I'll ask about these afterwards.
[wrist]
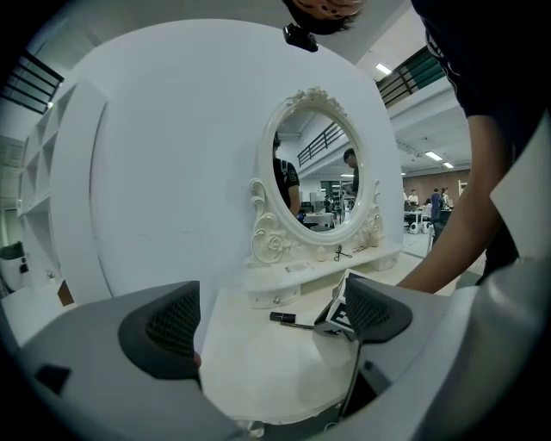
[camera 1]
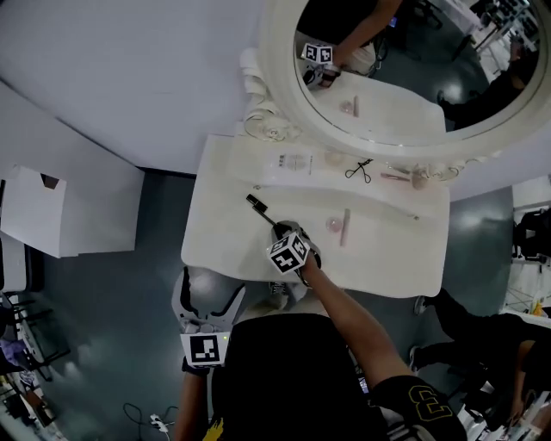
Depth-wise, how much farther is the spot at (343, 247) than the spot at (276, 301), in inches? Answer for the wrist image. 7.0 in.
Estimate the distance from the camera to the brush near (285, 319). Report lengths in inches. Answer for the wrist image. 12.8 in.
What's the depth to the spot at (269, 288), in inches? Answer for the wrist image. 14.8 in.
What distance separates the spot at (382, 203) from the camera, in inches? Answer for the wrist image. 22.6 in.
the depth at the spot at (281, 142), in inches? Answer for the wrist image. 18.3 in.
